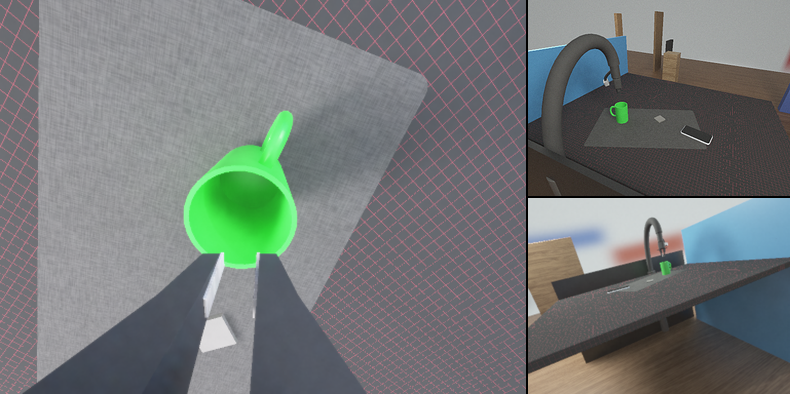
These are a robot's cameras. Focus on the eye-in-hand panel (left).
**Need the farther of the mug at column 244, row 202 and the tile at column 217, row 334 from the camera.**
the tile

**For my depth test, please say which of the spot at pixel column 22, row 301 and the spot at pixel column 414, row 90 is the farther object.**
the spot at pixel column 22, row 301

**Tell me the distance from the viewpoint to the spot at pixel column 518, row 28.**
around 18.8 cm

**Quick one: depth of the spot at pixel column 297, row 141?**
around 22.0 cm

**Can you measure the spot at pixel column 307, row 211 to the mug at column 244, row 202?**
around 6.9 cm

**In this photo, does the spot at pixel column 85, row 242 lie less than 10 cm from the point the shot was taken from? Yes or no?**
no

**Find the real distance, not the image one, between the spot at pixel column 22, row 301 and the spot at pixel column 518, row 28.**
around 60.6 cm

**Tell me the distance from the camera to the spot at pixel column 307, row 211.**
around 24.4 cm

